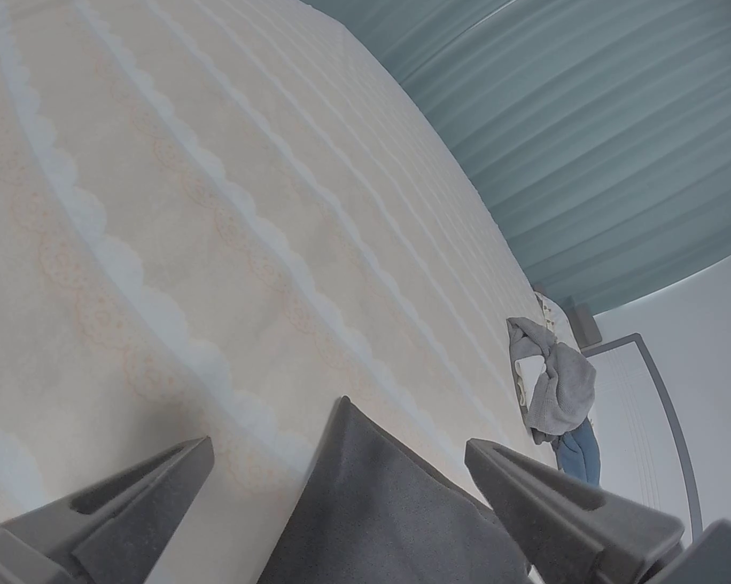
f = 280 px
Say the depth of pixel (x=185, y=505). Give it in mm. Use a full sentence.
Measured from the camera, pixel (x=185, y=505) is 59mm away.
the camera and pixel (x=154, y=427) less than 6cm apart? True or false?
False
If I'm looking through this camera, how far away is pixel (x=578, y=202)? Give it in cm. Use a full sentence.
The depth of pixel (x=578, y=202) is 121.3cm.
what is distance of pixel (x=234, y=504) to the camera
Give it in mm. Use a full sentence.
Pixel (x=234, y=504) appears at a camera distance of 82mm.
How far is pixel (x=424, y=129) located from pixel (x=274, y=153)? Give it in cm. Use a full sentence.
The estimated distance from pixel (x=274, y=153) to pixel (x=424, y=129) is 77.5cm.
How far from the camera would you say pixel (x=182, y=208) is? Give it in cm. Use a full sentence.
The camera sees pixel (x=182, y=208) at a depth of 11.8cm.
